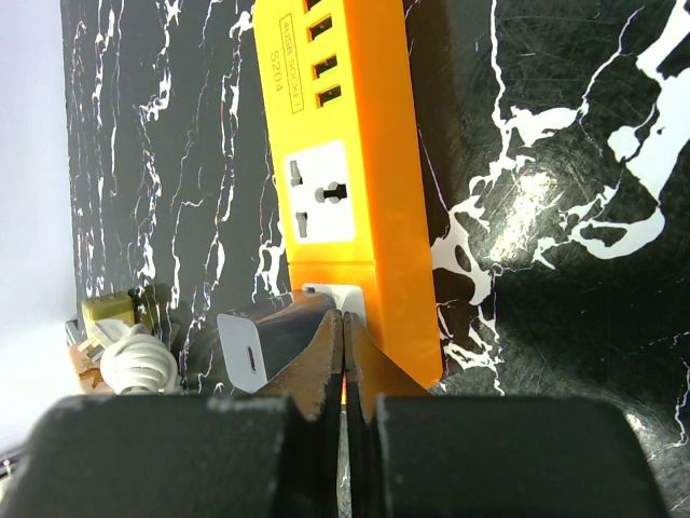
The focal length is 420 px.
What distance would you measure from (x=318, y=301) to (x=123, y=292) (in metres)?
0.351

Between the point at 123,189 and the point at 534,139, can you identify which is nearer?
the point at 534,139

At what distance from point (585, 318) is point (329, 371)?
0.083 meters

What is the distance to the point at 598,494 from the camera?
0.098 ft

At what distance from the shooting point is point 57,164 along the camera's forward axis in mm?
538

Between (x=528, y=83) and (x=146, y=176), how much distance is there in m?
0.308

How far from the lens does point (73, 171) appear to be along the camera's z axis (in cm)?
49.0

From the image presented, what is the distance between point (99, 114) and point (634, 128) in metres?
0.435

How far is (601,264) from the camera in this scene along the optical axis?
11.9cm

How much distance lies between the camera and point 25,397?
730 millimetres

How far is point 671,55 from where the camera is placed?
10.0 centimetres

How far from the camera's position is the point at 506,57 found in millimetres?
127

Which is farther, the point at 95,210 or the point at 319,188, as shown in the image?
the point at 95,210

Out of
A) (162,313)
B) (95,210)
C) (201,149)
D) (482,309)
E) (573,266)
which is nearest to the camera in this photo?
(573,266)

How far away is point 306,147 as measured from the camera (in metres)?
0.150

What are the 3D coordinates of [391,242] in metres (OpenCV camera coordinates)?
(0.014, -0.007, 0.141)

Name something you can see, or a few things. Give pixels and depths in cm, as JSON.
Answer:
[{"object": "orange strip", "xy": [345, 183], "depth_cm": 14.1}]

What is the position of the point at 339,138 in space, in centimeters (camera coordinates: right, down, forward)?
(-0.3, -4.1, 13.8)
